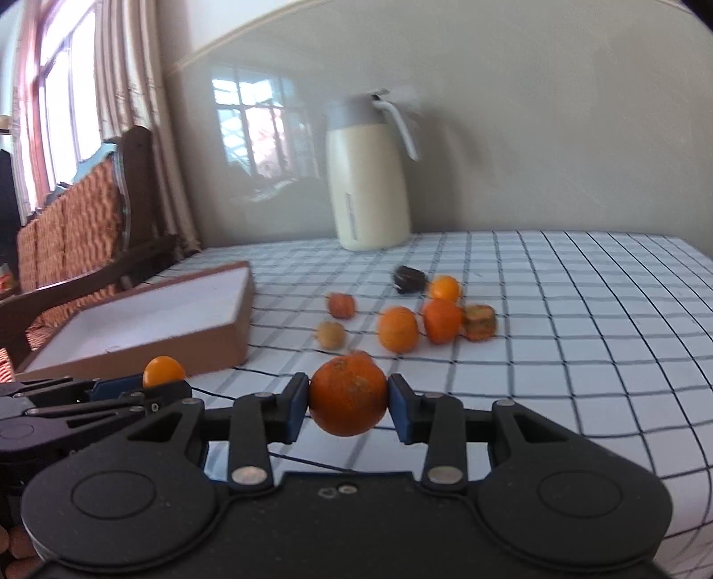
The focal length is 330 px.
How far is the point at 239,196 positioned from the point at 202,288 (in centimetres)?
40.0

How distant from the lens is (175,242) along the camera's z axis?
0.822 metres

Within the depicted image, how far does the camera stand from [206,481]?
52 millimetres

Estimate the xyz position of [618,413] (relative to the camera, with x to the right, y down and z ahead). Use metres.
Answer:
(0.184, 0.076, 0.160)

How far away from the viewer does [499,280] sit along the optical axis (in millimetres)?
384

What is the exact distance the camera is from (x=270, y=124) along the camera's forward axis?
670mm

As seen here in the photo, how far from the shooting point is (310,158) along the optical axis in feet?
2.212

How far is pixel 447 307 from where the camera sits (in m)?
0.275

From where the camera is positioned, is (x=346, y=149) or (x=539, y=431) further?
(x=346, y=149)

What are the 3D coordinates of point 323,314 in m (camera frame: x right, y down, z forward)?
(-0.029, 0.014, 0.383)

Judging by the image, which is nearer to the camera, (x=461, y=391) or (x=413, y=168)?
(x=461, y=391)

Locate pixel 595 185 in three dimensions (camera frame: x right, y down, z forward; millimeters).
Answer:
(471, -223, 474)

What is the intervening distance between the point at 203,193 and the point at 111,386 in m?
0.786

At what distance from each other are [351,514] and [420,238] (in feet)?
1.919

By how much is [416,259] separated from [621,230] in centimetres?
44.9

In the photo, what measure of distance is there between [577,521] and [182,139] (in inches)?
40.24

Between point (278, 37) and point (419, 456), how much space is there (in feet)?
2.687

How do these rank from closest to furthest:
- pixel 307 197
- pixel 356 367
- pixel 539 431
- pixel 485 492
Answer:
pixel 485 492, pixel 539 431, pixel 356 367, pixel 307 197

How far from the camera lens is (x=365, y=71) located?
1.799ft

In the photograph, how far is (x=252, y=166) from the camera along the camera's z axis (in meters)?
0.734

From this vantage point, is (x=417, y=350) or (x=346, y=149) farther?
(x=346, y=149)

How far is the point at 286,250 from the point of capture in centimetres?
67.3

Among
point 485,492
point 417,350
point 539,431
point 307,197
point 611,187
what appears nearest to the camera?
point 485,492
